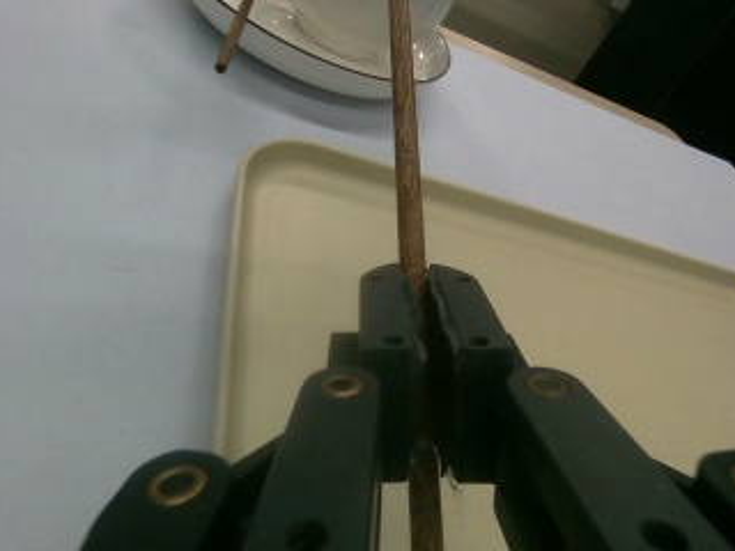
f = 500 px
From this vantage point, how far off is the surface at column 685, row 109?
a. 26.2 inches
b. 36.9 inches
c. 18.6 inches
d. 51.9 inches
d
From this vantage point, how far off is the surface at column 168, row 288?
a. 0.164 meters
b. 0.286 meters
a
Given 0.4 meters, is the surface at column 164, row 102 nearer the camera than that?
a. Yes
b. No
a
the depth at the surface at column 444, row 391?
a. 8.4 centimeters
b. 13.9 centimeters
a
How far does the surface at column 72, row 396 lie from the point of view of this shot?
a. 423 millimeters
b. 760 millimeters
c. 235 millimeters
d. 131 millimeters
d
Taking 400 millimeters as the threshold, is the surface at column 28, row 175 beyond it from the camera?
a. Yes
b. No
b
